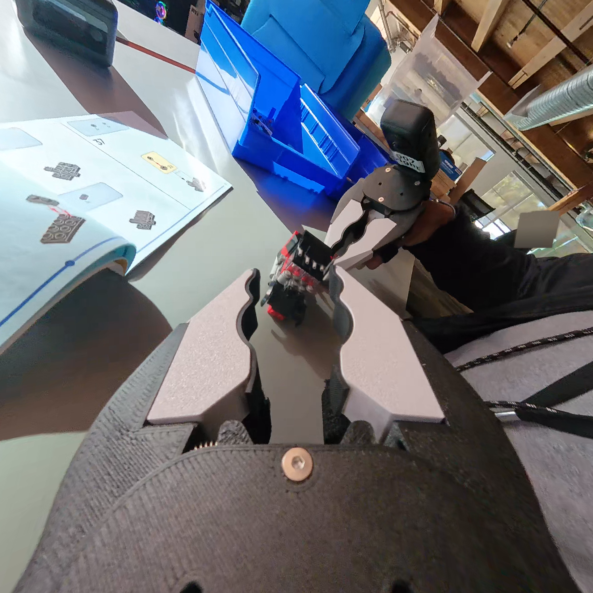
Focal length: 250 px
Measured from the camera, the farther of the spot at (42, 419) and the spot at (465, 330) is the spot at (465, 330).
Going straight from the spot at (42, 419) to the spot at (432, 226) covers 376 millimetres.
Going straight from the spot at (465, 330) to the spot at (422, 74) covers 1804 millimetres.
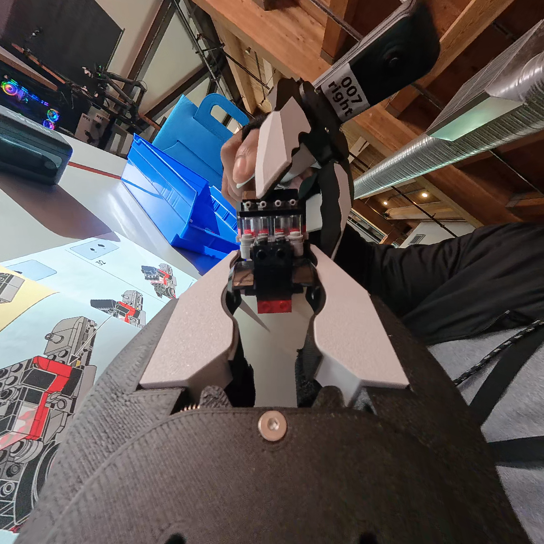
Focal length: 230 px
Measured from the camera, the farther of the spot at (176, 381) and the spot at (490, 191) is the spot at (490, 191).
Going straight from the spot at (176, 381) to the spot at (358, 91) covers 246 millimetres.
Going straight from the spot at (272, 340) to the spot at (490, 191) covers 4924 millimetres.
